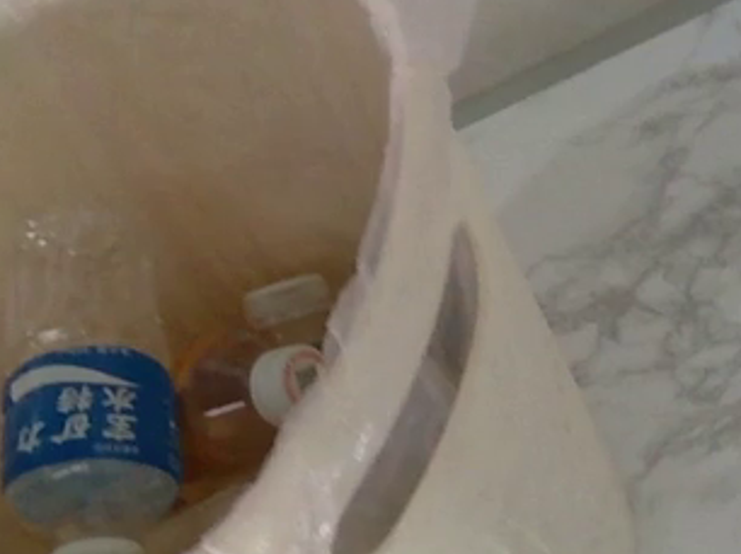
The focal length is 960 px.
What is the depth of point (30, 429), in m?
0.323
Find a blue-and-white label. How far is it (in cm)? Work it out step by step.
Location: (81, 402)
Endpoints: (5, 417), (175, 410)
Size in the image = sqrt((175 - 5)**2 + (417 - 410)**2) = 170 px
Actual size ~ 5.8 cm
Distance = focal length * actual size / size in the image = 960 * 5.8 / 170 = 32.8 cm
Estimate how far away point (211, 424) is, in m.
0.376
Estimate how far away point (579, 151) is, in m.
0.569
